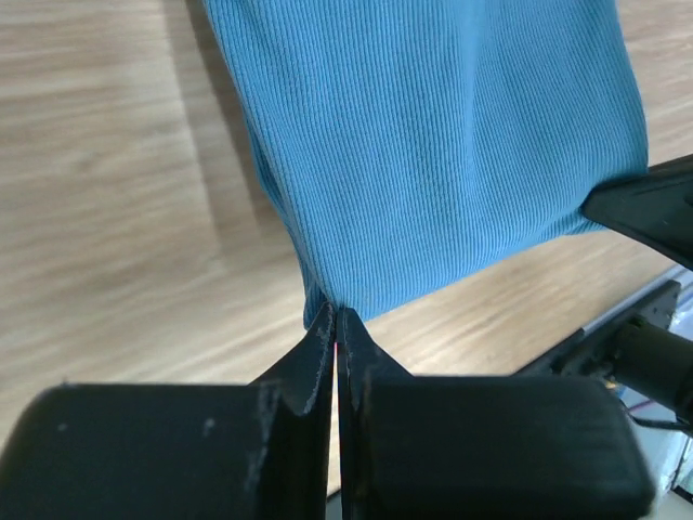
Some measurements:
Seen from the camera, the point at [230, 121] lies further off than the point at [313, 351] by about 2.0 inches.
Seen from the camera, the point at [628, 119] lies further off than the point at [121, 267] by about 0.9 inches.
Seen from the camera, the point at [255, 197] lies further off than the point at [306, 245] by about 1.0 inches.
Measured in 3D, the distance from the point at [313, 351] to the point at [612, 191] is 5.7 inches.
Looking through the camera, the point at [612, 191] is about 6.8 inches away.
